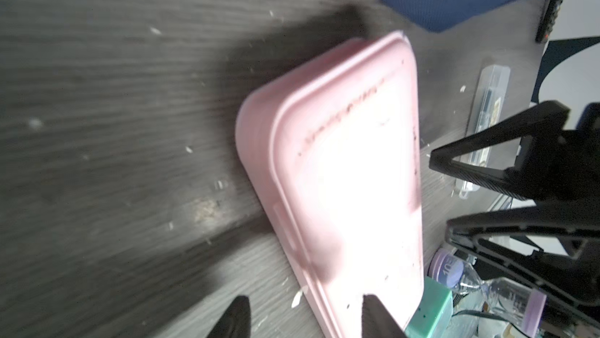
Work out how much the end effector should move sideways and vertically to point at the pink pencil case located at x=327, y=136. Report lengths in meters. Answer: right: 0.010 m, up: 0.061 m
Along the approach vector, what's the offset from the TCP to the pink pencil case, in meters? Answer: 0.017 m
